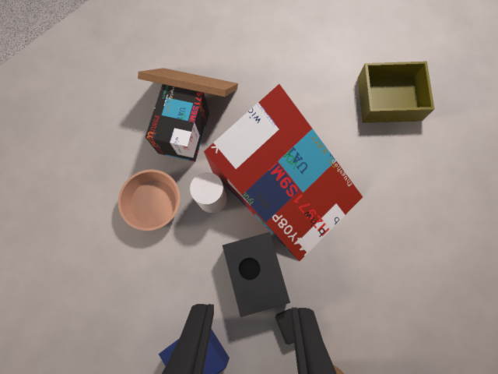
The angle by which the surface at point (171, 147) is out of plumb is 0 degrees.
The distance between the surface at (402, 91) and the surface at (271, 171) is 228 millimetres.
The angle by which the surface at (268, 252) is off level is 0 degrees.
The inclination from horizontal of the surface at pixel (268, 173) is 28 degrees.
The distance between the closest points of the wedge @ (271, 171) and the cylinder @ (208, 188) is 5 millimetres.
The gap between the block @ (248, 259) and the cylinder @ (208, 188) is 46 millimetres.
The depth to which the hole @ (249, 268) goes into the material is 34 millimetres.
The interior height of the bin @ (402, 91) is 32 millimetres.
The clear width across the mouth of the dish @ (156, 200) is 71 millimetres.
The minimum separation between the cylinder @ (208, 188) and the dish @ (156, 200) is 18 millimetres.
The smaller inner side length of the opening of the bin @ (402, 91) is 62 millimetres.
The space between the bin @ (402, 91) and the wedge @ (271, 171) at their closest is 76 millimetres.
